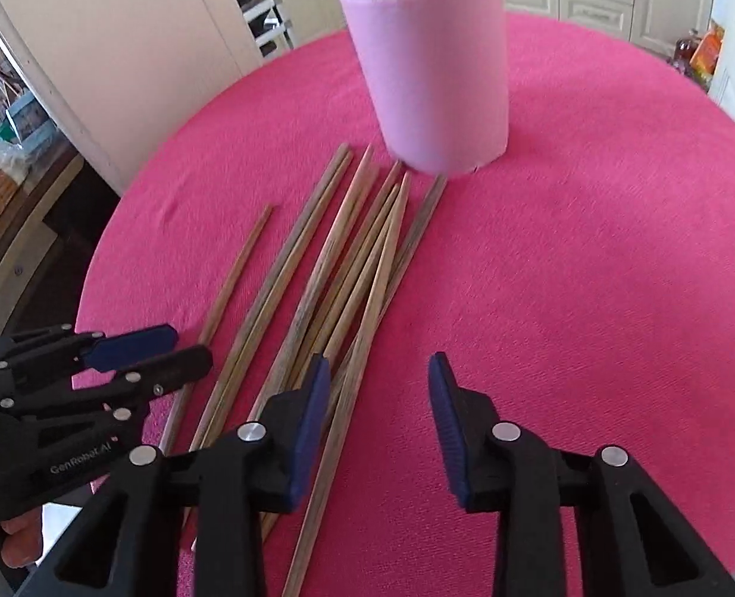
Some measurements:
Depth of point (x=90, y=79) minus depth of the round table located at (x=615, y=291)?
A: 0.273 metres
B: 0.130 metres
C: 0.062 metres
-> B: 0.130 metres
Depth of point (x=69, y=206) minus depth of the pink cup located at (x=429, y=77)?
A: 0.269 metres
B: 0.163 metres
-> A: 0.269 metres
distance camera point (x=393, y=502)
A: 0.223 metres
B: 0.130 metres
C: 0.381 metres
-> B: 0.130 metres
